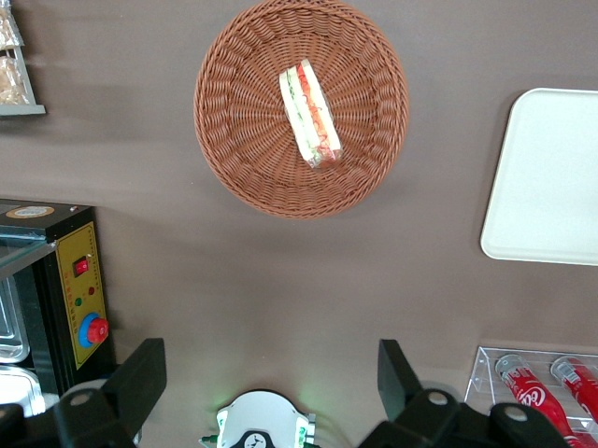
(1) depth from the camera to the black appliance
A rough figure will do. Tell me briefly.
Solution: Looks like 57 cm.
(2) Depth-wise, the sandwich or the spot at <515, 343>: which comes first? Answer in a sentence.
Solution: The nearer one is the sandwich.
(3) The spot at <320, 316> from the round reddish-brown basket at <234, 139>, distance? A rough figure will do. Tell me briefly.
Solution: About 34 cm.
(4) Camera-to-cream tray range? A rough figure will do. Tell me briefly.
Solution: 56 cm or so.
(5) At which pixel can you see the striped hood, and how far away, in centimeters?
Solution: No striped hood in view, so I can't say.
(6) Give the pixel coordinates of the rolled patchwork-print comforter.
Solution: I can't answer that: there isn't a rolled patchwork-print comforter in the photo.
